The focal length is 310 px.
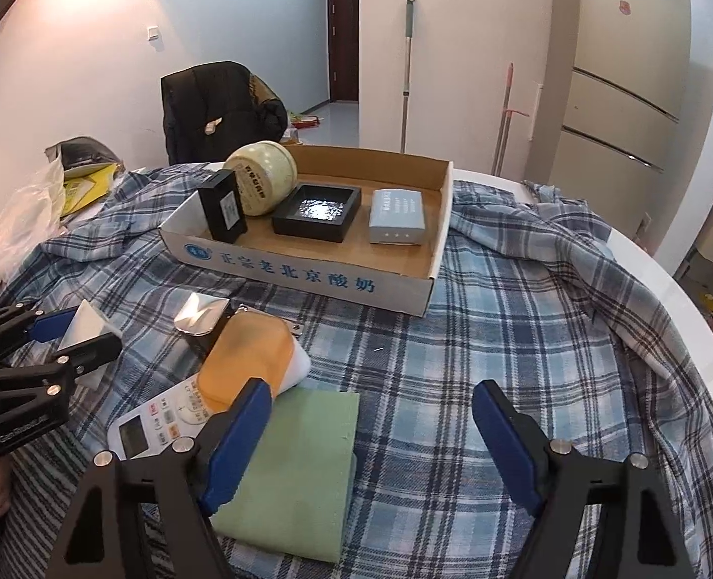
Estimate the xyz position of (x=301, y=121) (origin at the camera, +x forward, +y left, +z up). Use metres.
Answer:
(2.857, 0.586, 1.761)

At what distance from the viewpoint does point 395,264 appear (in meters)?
0.251

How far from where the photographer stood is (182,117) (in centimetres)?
113.7

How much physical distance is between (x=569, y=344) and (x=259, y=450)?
220mm

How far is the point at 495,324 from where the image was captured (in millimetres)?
206

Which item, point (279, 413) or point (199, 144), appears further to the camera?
point (199, 144)

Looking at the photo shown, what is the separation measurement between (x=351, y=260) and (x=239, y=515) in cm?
20.3

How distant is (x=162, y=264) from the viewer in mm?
254

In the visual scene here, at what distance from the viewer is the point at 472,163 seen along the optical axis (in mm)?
1476

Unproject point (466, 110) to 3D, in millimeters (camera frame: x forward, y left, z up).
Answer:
(1289, -540, 902)

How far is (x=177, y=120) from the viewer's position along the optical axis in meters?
1.138

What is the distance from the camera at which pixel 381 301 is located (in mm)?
212

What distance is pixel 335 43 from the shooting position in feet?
10.478

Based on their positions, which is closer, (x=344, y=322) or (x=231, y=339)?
(x=231, y=339)

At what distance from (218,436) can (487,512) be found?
137 mm

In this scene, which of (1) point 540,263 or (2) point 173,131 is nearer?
(1) point 540,263

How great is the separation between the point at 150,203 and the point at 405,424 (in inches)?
14.81

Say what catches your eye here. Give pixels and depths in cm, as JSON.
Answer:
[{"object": "remote", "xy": [158, 419], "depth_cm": 14.0}, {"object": "plaid cloth", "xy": [495, 326], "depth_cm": 20.6}, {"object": "shiny black box", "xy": [202, 316], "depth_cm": 16.5}]
